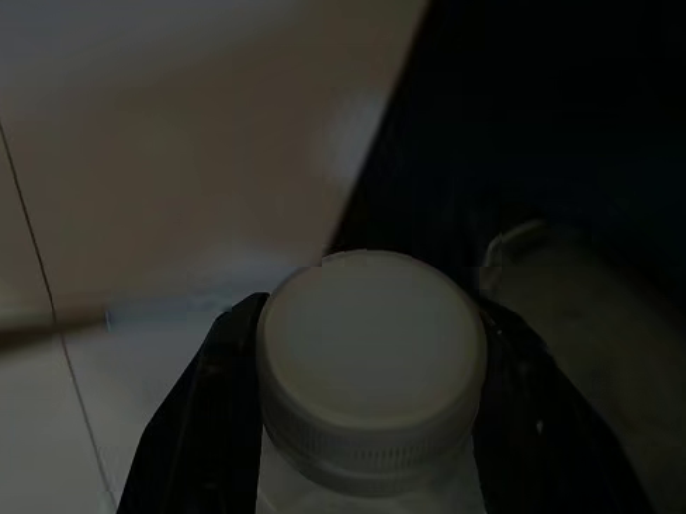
**Question:** Estimate the distance from the camera to the white screw cap near column 370, row 364.
**Answer:** 8.3 cm

**Question:** Estimate the distance from the camera to pixel column 495, row 311.
**Answer:** 9.3 cm

**Question:** Estimate the distance from the camera to pixel column 347, row 330.
**Answer:** 8.8 cm

